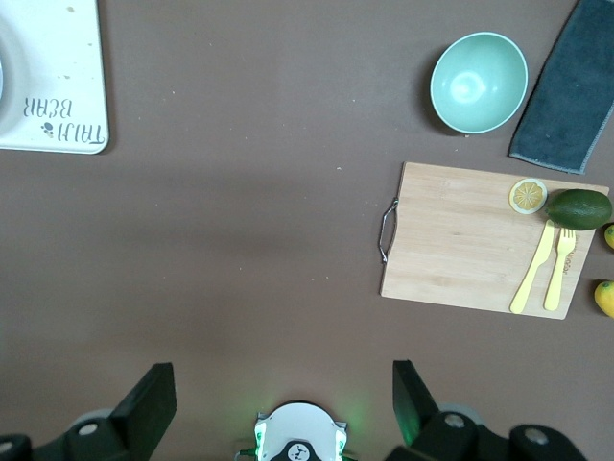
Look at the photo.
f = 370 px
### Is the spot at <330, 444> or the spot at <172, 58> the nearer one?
the spot at <172, 58>

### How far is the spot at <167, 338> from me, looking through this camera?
0.721 m

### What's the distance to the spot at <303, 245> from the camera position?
0.653 m

